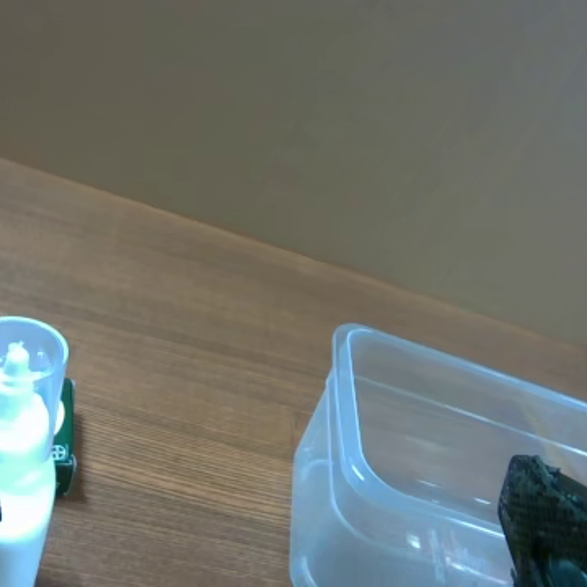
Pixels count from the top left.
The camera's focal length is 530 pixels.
The forward offset of the green box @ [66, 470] from the gripper's fingertips along the approach axis is 12.5 cm.
The lateral offset of the green box from the gripper fingertips is 9.0 cm to the left.
